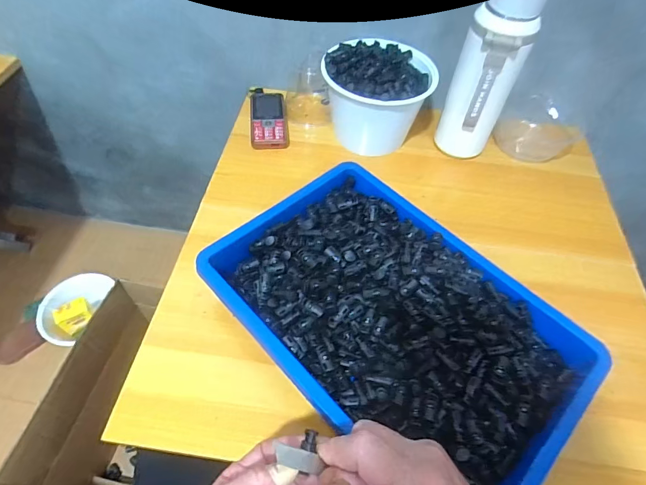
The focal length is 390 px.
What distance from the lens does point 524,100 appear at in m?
0.659

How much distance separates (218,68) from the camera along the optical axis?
727mm

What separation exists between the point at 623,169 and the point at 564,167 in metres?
0.280

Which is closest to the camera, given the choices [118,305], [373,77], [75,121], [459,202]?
[373,77]

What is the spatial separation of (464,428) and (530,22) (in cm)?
47.9

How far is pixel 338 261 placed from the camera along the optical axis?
0.426 m

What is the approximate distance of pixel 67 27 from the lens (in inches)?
27.00

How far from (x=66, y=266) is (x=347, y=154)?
34.23 inches

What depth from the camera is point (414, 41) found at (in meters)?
0.637

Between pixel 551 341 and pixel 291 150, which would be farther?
pixel 291 150

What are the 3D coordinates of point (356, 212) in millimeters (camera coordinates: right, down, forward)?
(43, -38, 499)

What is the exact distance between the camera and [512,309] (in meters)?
0.411

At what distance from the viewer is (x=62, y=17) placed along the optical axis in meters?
0.671

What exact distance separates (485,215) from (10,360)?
1053 millimetres

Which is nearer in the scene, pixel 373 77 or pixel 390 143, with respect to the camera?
pixel 373 77

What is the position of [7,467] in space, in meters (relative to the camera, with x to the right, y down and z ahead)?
(-0.427, 0.305, 0.532)

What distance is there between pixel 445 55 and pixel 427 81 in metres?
0.088

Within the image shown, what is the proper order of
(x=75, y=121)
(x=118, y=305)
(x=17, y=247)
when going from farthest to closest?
(x=17, y=247)
(x=75, y=121)
(x=118, y=305)

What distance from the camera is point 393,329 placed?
0.399 meters

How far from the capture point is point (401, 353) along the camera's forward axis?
1.283ft

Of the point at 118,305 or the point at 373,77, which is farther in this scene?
the point at 118,305

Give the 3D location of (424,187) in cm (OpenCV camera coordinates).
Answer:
(16.9, -9.1, 65.2)

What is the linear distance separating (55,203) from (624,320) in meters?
1.317
